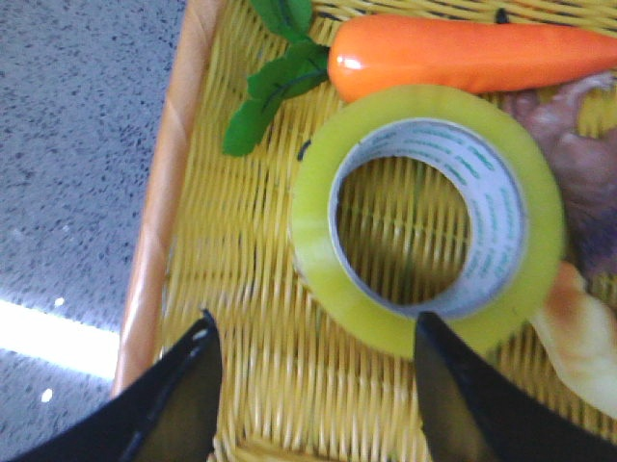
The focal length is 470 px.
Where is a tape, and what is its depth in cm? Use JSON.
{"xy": [444, 127], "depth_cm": 19.4}
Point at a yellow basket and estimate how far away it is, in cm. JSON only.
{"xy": [309, 394], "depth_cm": 22.3}
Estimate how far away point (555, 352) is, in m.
0.21
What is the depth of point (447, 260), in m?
0.23
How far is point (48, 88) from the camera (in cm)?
24.7
